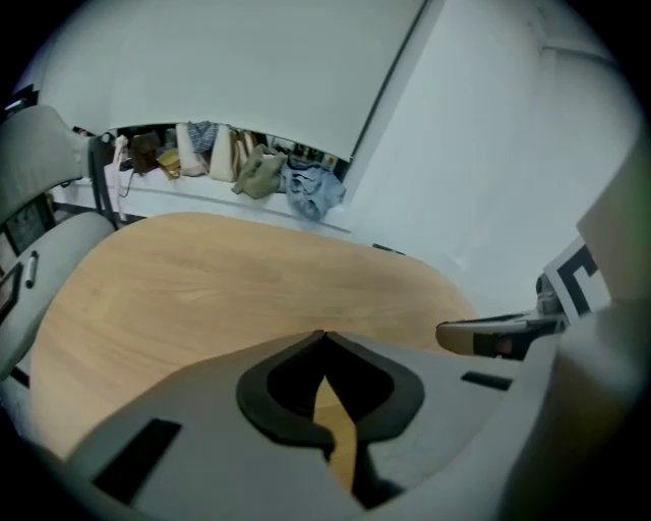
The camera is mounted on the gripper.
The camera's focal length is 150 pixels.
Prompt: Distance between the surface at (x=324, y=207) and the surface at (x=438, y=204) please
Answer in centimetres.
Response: It's about 72.9 cm.

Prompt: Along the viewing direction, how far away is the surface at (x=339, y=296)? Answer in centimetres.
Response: It's roughly 25.2 cm from the lens.

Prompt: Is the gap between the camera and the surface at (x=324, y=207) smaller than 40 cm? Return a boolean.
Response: false

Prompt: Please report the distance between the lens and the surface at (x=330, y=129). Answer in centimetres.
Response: Around 68.9 cm.

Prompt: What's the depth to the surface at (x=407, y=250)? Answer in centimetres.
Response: Roughly 102.8 cm from the viewpoint.

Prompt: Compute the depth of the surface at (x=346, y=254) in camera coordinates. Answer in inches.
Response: About 14.2 in from the camera.

